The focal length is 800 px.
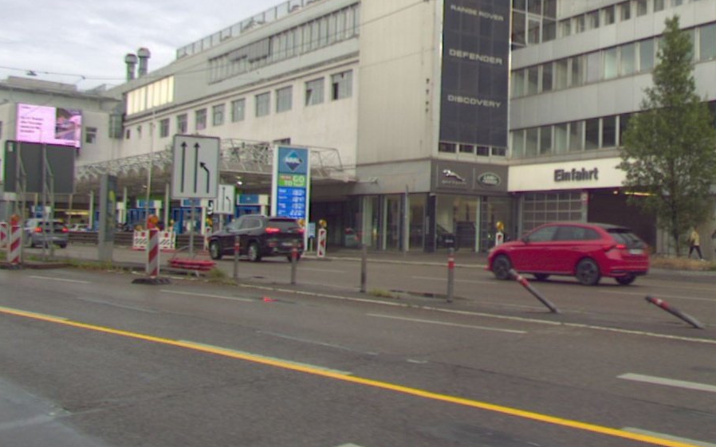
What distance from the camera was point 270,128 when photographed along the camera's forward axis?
61.9m

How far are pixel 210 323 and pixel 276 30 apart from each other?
52216mm

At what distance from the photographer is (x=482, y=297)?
52.4 feet

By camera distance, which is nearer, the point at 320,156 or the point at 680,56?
the point at 680,56

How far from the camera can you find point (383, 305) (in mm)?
13846

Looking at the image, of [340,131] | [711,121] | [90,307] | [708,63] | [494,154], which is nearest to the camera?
[90,307]

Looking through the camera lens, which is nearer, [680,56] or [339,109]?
[680,56]

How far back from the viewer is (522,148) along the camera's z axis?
1852 inches

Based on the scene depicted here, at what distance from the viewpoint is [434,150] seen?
43834 mm

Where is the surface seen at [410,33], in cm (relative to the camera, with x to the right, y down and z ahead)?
(304, -1066, 4575)

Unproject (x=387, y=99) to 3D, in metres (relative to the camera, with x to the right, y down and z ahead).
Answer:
(1.77, -7.18, 47.61)

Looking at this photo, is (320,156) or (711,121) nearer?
(711,121)

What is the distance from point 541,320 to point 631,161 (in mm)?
23278

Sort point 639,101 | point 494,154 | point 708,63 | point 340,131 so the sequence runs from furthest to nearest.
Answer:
point 340,131, point 494,154, point 639,101, point 708,63

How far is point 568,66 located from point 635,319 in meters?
32.5

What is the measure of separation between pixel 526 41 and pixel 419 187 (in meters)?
11.5

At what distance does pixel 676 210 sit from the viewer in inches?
1221

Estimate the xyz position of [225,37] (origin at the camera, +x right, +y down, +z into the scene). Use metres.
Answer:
(-11.09, -15.50, 70.45)

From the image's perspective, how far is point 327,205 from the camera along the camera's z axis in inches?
2385

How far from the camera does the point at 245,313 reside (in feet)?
42.4

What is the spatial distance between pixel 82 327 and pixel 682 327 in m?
8.16

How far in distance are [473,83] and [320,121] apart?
44.6ft

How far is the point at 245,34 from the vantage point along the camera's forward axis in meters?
66.8
